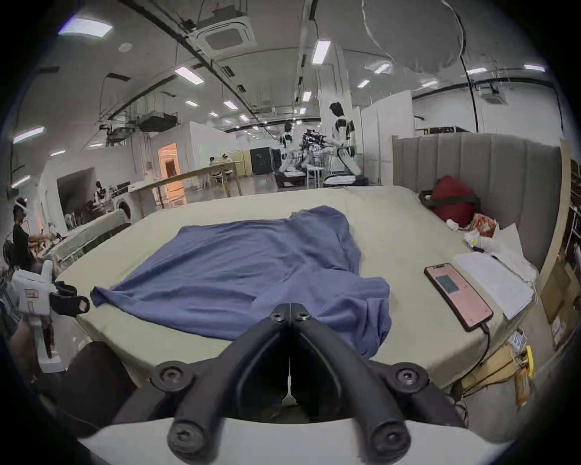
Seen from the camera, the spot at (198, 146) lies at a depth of 606.8 centimeters.
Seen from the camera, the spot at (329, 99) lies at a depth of 458.7 centimeters.
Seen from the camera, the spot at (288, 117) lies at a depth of 732.5 centimeters.
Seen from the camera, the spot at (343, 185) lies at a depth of 239.4 centimeters.
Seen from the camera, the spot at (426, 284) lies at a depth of 24.4 centimeters.
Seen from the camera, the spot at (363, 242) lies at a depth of 41.2 centimeters.
